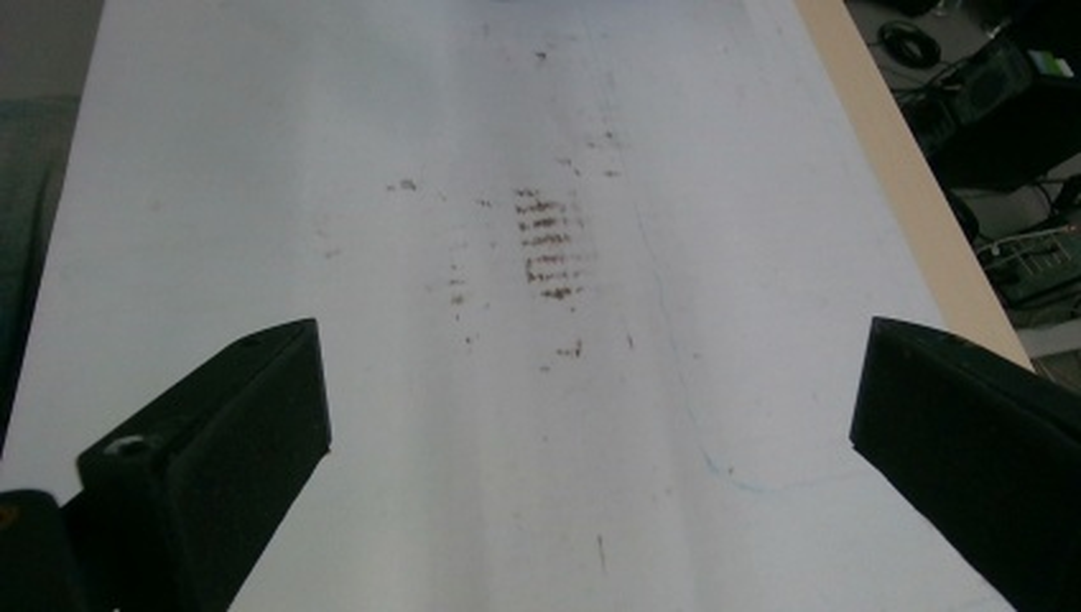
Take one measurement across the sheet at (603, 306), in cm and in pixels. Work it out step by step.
Actual size: about 58.8 cm
Edges: (36, 306), (998, 306)
Size in the image = 998 - 36 = 962 px
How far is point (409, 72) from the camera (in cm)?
34.5
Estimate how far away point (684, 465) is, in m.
0.282
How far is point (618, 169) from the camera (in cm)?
35.3
